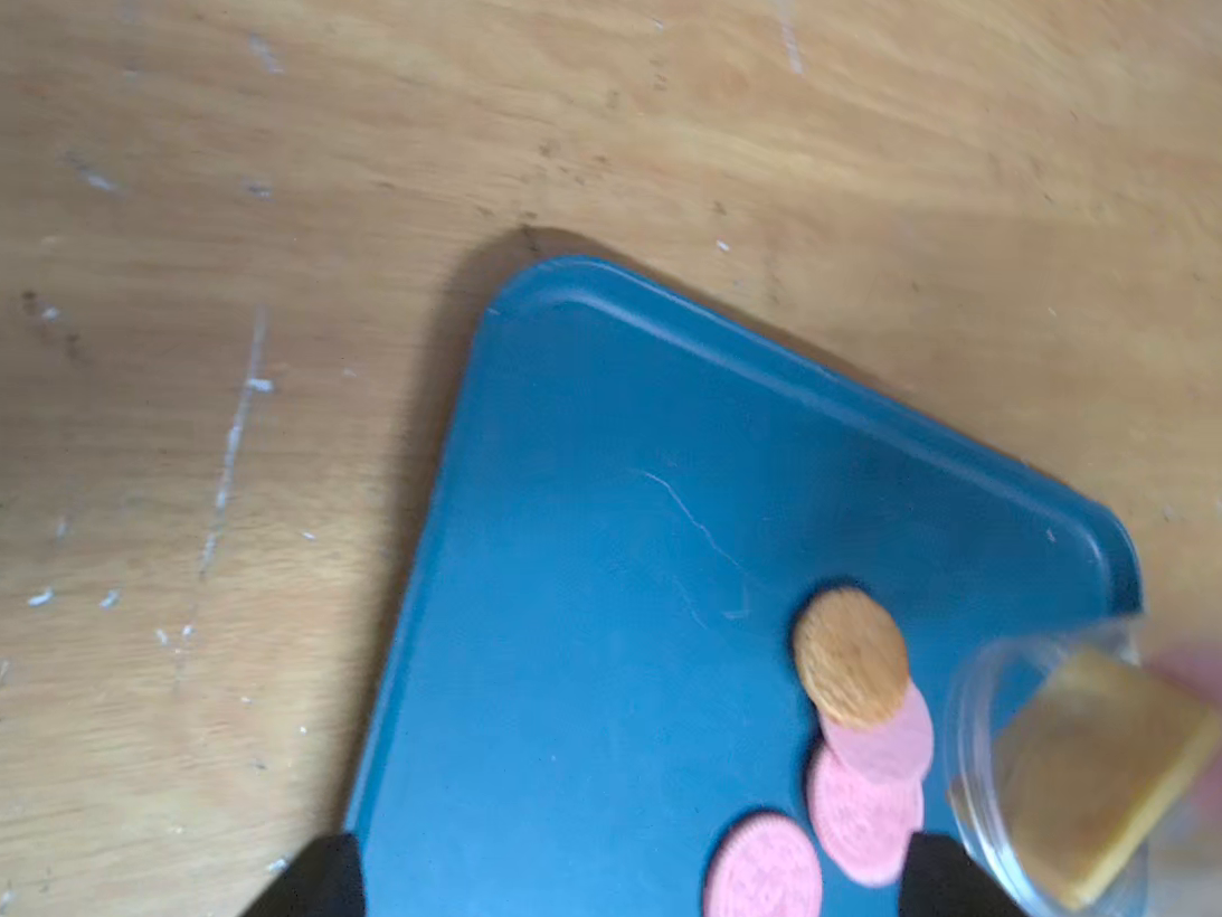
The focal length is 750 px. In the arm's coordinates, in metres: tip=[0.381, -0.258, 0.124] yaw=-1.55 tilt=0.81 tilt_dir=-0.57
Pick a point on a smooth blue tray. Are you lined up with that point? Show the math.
Smooth blue tray: at (565, 584)
Spot straight below the gripper: (401, 737)
Gap right in the picture ~ 0.044 m
Gap up in the picture ~ 0.035 m
Picture right, in the arm's axes = (cos(yaw), sin(yaw)) = (cos(-1.55), sin(-1.55)) = (0.021, -1.000)
Picture up, in the arm's axes = (-sin(yaw), cos(yaw)) = (1.000, 0.021)
Move = gap right * picture right + gap up * picture up = 0.044 * (0.021, -1.000) + 0.035 * (1.000, 0.021) = (0.036, -0.043) m
Target = tip + move = (0.381, -0.258) + (0.036, -0.043) = (0.417, -0.301) m
Distance to move = sqrt(0.036**2 + (-0.043)**2) = 0.056 m
Lined up (within 0.02 m)? 0.056 >= 0.02, so no
